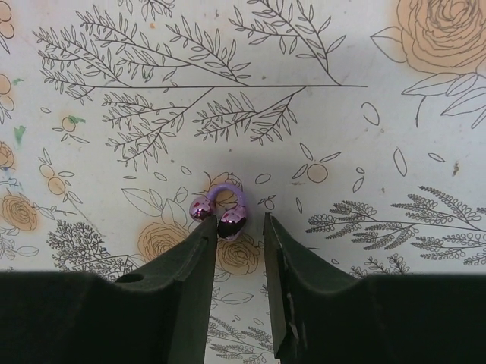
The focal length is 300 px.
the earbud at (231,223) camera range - 14.7 centimetres
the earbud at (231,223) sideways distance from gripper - 0.4 centimetres to the left
